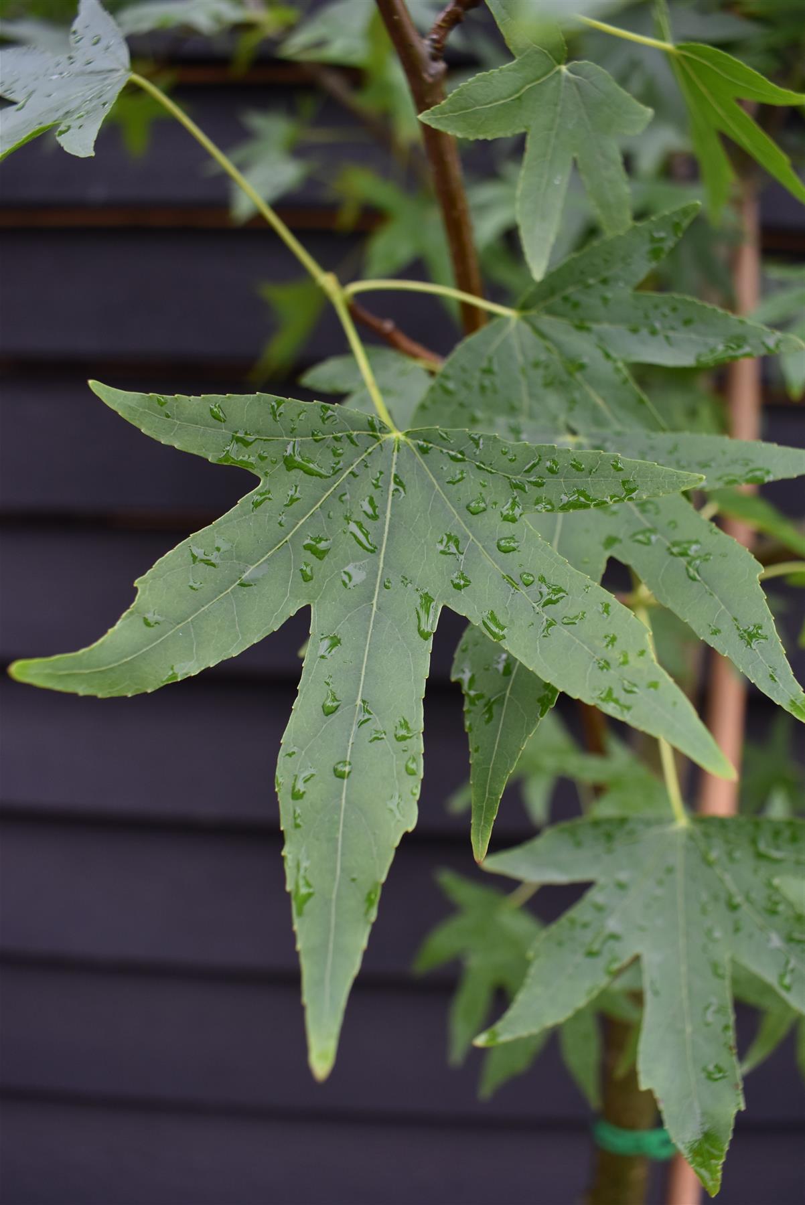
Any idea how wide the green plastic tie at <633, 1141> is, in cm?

0.8 cm or so.

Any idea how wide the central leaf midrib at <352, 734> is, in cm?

0.1 cm or so.

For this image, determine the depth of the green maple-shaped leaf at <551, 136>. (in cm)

25.4 cm or so.

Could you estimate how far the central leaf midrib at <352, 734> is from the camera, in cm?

Looks like 21.0 cm.

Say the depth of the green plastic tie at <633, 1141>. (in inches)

14.5 in or so.

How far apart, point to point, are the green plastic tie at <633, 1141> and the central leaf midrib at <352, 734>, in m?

roughly 0.231 m

